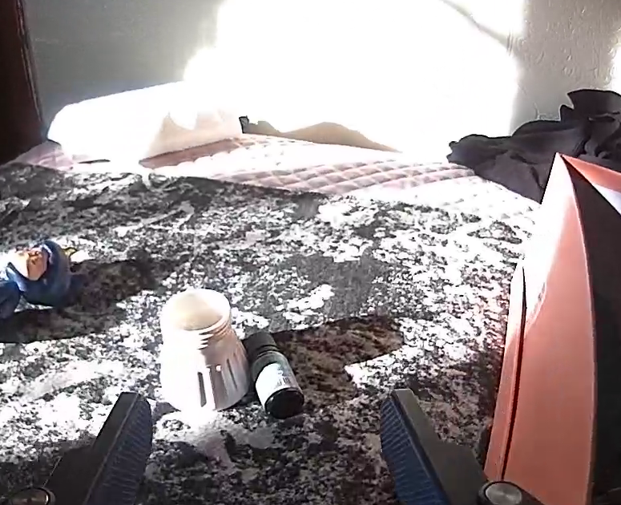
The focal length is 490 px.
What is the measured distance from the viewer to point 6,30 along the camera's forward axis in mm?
751

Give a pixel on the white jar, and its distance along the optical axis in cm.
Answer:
(196, 350), 27.1 cm

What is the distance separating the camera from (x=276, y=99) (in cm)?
70.8

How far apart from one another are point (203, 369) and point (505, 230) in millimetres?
330

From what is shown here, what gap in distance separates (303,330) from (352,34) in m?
0.455

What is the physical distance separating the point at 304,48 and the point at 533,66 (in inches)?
12.46

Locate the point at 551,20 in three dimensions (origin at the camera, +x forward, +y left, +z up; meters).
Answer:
(0.536, -0.320, 0.303)

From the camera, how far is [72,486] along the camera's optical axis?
0.074 meters

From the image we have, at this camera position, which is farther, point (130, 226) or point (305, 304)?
point (130, 226)

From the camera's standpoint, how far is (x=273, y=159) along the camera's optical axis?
1.910 ft

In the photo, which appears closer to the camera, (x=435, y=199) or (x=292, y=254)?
(x=292, y=254)

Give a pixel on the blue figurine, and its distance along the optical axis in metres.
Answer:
(22,283), 0.328 metres

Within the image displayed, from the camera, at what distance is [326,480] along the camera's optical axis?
25.0 centimetres

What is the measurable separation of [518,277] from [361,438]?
19.2 centimetres

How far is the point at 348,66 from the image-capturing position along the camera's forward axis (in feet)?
2.139

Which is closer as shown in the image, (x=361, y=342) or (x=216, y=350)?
(x=216, y=350)

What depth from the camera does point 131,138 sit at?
554mm

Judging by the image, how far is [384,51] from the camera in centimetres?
62.8

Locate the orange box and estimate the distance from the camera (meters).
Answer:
(550,366), 0.217 meters

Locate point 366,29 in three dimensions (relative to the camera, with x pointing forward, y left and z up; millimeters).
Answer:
(617, -80, 302)

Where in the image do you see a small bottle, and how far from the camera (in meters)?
(276,376), 0.288 meters
